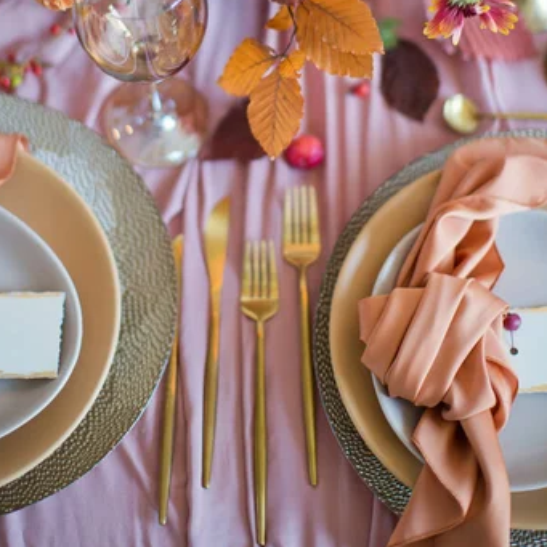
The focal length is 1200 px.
Q: For this image, determine the depth of the gold fork at (x=260, y=311). (Unit: mm) Answer in JSON.
A: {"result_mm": 822}
Q: Can you estimate how far the wine glass at (x=145, y=39) is from the gold fork at (x=260, y=311) in mm? Answer in JSON.
A: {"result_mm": 203}
Q: Give me the range from the camera to the cutlery handle at (x=260, y=437). (Unit: mm) Answer in JSON.
A: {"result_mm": 778}
